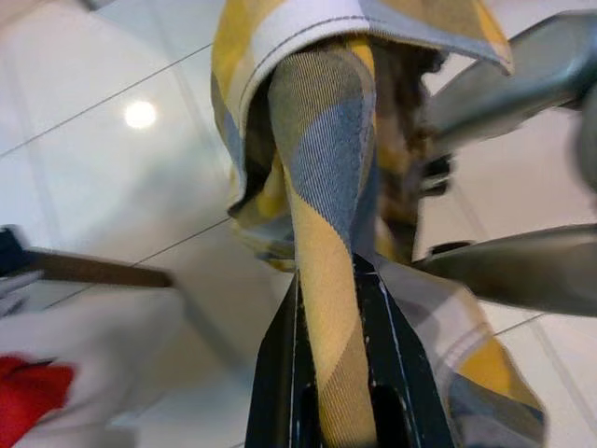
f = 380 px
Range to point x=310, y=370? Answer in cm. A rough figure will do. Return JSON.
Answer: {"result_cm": 7}
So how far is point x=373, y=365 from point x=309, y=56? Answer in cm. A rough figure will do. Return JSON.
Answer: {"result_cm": 6}
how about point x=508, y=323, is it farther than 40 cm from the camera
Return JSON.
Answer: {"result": true}
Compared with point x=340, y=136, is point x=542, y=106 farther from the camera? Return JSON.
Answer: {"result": true}
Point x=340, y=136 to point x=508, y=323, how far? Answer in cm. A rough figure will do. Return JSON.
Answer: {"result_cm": 94}
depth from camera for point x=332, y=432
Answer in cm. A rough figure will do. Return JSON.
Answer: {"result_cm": 6}
